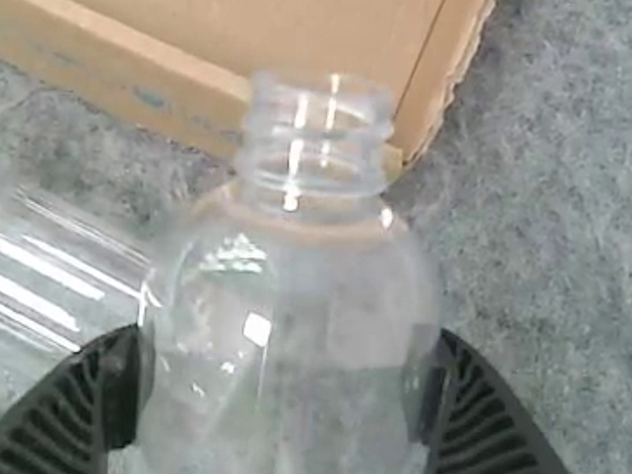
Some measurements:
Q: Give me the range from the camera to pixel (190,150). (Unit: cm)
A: 23.6 centimeters
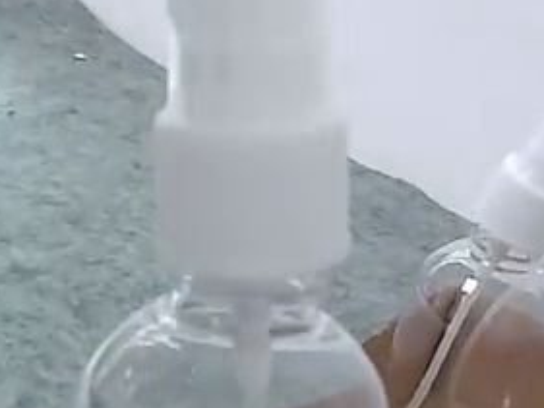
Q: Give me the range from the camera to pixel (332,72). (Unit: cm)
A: 53.9 centimeters
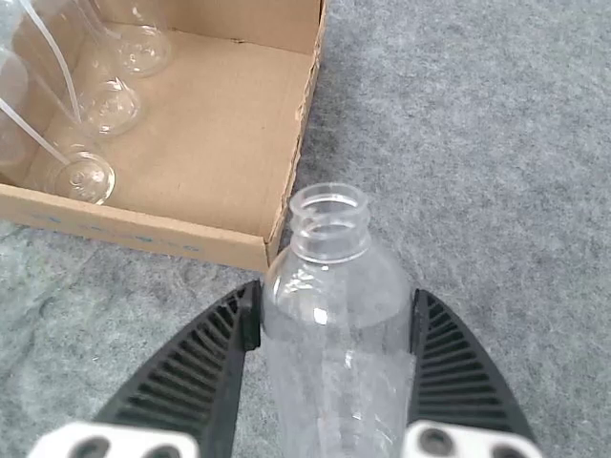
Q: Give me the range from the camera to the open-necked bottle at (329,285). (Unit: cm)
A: 12.9 centimeters
